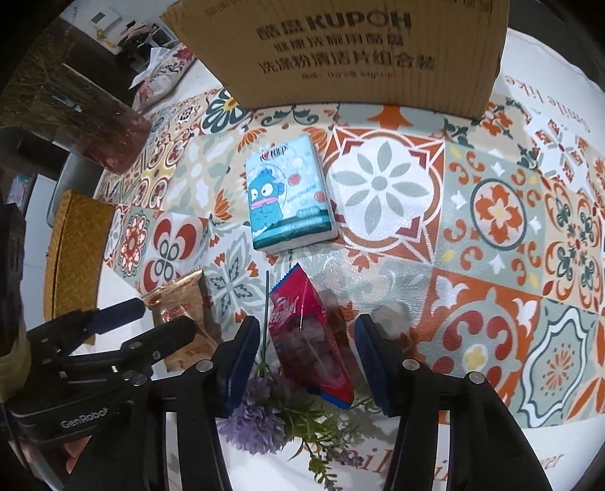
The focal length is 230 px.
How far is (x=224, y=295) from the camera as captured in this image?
177mm

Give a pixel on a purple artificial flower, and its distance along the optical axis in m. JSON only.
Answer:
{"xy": [257, 423], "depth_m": 0.094}

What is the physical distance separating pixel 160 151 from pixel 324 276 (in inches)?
11.86

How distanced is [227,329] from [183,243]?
97mm

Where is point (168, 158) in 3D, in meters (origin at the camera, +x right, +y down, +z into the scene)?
(-0.181, -0.135, 0.248)

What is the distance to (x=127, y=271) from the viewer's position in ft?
0.784

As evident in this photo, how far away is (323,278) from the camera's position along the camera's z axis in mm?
154

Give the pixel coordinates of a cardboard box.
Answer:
(340,49)

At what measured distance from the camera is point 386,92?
0.142 metres

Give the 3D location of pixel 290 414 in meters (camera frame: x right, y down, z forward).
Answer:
(-0.008, 0.083, 0.105)

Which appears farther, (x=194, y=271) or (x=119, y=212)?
(x=119, y=212)

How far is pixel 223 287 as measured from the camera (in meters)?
0.179

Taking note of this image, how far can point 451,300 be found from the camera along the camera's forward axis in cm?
12.3

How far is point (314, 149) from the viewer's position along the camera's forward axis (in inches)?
5.77

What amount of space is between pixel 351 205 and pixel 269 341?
4.41 inches

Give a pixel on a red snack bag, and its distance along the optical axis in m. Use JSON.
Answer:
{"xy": [310, 336], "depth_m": 0.115}

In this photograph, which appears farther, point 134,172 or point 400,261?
point 134,172

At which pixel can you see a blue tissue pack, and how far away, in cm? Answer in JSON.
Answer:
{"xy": [291, 193], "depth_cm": 13.9}

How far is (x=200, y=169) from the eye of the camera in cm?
21.6

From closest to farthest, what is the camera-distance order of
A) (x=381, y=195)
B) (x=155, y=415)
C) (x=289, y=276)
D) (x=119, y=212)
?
1. (x=155, y=415)
2. (x=289, y=276)
3. (x=381, y=195)
4. (x=119, y=212)

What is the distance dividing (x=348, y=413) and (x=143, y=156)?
1.401 feet
